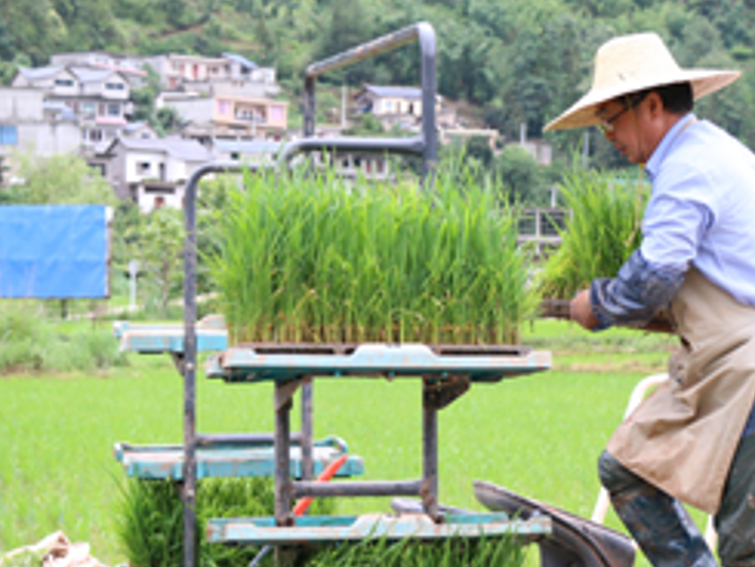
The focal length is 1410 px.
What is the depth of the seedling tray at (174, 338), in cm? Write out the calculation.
Edges: (115, 337), (228, 340)
Real size ≈ 37.9 cm
Size in the image = √((228 − 115)² + (340 − 337)²) = 113 px
Depth = focal length × real size / size in the image = 1410 × 37.9 / 113 = 472.9 cm
